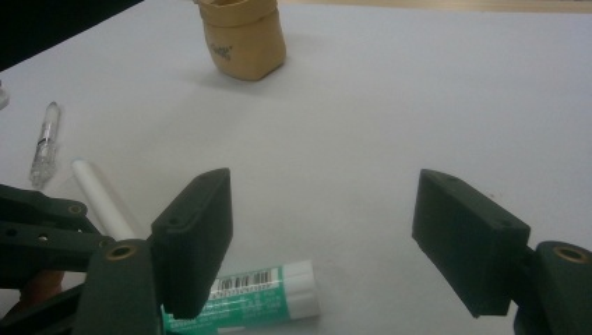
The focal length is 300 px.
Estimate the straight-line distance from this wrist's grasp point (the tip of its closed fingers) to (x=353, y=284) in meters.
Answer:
0.074

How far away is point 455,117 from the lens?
0.233m

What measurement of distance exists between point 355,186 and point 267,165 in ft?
0.223

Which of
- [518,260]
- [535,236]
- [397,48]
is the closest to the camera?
[518,260]

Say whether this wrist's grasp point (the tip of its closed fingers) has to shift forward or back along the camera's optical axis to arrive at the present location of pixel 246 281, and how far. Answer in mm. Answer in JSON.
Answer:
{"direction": "forward", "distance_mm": 29}

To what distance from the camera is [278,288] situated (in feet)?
0.449

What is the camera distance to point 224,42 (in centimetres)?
29.2

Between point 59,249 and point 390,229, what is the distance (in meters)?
0.162

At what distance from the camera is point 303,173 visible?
218 mm

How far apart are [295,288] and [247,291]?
22 mm

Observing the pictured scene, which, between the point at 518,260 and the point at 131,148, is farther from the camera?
the point at 131,148

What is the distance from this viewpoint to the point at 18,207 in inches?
5.09

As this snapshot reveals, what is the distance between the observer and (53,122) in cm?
31.4

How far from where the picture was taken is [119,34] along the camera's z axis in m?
0.485

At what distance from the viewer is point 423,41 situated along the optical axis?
32.4 centimetres

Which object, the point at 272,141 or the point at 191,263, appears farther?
the point at 272,141

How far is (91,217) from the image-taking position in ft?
0.719

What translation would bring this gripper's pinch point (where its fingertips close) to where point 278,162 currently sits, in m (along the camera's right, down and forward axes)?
(-0.022, -0.010, 0.117)

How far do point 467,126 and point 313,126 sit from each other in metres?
0.116

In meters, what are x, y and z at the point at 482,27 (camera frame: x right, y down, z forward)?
(0.203, -0.152, 0.327)

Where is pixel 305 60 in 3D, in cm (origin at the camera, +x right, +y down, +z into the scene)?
(1.0, -11.7, 33.3)

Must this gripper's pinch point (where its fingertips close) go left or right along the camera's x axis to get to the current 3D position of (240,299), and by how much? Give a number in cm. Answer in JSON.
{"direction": "left", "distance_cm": 3.3}

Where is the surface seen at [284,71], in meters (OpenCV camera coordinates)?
(-0.012, -0.102, 0.324)

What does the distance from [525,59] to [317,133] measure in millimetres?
205

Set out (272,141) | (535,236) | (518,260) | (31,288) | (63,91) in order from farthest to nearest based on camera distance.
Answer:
(63,91), (272,141), (535,236), (31,288), (518,260)

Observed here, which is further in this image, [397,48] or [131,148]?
[397,48]

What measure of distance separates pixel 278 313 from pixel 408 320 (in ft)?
0.202
